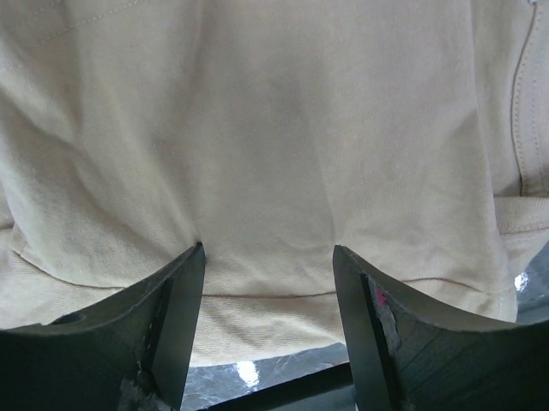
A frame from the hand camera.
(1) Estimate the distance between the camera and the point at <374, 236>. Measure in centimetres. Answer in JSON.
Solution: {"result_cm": 15.8}
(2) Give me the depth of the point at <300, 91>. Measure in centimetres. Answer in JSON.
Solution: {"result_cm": 13.0}
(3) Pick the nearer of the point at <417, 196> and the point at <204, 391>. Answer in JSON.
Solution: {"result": "point at <417, 196>"}
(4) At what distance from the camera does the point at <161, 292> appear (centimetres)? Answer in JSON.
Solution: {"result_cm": 9.4}
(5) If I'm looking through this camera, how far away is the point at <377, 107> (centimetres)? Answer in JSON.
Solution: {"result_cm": 13.5}
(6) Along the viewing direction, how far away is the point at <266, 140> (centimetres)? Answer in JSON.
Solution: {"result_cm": 13.7}
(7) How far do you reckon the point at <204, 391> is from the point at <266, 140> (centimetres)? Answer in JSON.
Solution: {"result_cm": 15.5}
